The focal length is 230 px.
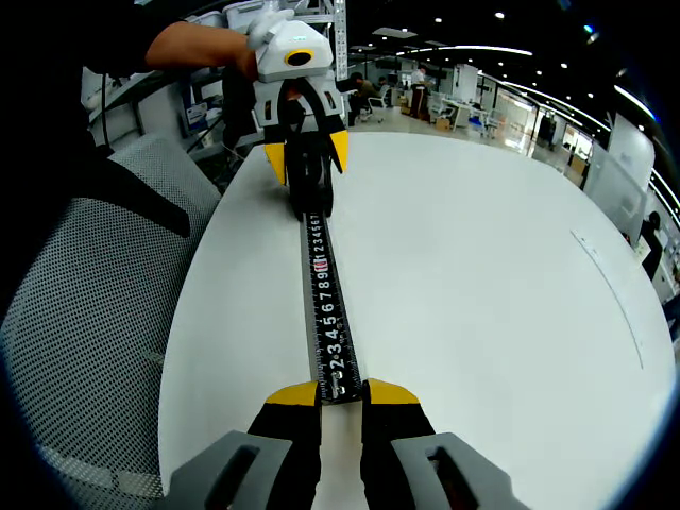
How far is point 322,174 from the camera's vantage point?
21.9 cm

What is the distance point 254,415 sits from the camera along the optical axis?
11.0cm

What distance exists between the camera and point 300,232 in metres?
0.219

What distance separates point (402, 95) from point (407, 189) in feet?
16.870

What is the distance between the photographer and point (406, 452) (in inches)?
1.83

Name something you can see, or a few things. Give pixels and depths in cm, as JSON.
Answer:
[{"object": "blade", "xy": [324, 307], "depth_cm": 15.3}]

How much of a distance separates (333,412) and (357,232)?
16.0 centimetres

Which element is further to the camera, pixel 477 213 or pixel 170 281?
pixel 477 213

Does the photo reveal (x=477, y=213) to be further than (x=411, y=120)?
No

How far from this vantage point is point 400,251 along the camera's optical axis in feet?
0.649

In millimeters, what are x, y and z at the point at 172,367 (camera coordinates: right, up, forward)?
(-132, -75, 126)

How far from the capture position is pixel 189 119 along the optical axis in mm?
1752

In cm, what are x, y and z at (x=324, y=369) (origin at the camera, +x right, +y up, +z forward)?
(-1.0, -5.8, 12.1)

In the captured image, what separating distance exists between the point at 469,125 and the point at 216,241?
4.932 meters

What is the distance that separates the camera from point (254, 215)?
0.244 metres

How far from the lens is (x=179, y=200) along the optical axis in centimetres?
23.9

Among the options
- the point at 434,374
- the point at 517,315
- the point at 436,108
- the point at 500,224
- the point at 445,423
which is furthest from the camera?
the point at 436,108

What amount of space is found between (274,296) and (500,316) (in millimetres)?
185
